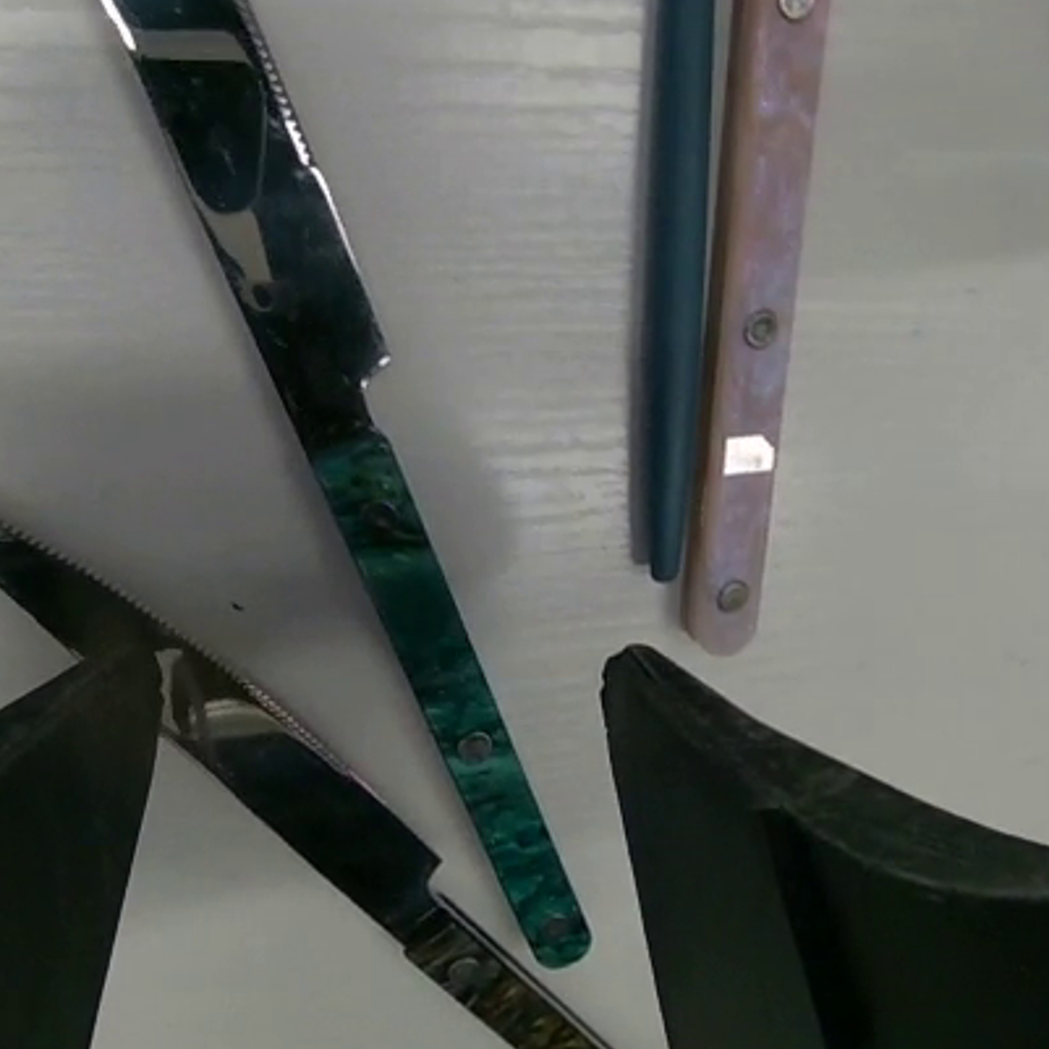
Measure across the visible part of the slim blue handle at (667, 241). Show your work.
Physical size ~ 1.0 cm
Edge pixels: (641, 241), (709, 243)
Size in the image = sqrt((709 - 641)**2 + (243 - 241)**2) = 68 px
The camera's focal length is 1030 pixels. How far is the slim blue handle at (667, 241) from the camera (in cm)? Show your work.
Depth = focal length * physical size / size in the image = 1030 * 1.0 / 68 = 15.1 cm
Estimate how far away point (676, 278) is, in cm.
15.5
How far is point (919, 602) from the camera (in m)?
0.20
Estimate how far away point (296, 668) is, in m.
0.17
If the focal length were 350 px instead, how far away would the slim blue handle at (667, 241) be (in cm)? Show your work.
Depth = focal length * physical size / size in the image = 350 * 1.0 / 68 = 5.1 cm
